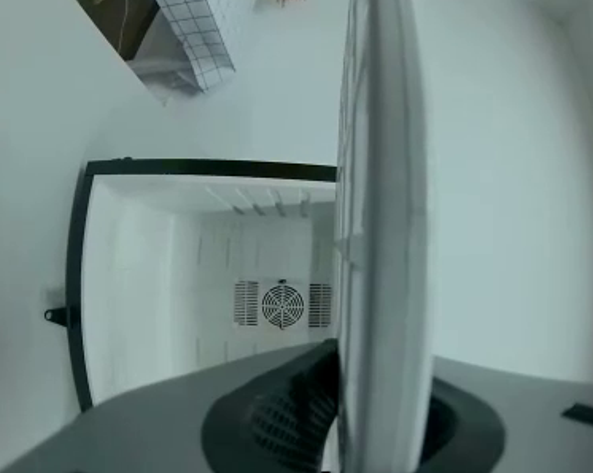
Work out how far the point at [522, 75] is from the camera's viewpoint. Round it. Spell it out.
eighty-one centimetres

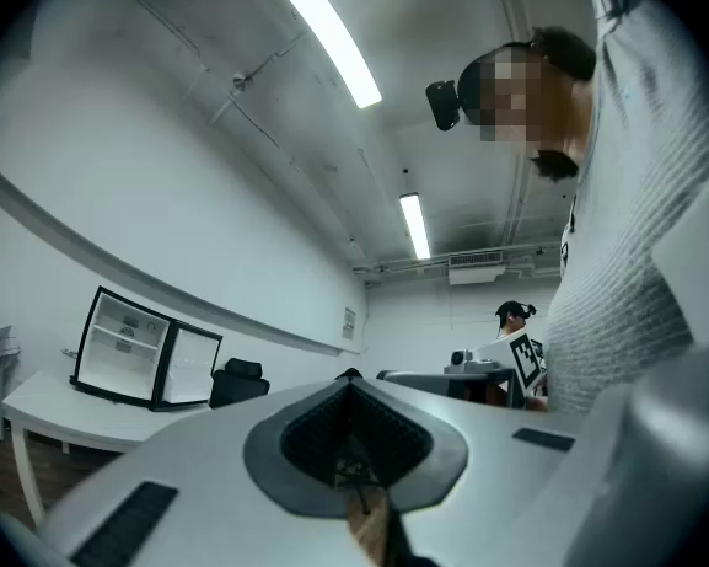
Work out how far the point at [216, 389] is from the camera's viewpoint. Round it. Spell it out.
one hundred twenty-six centimetres

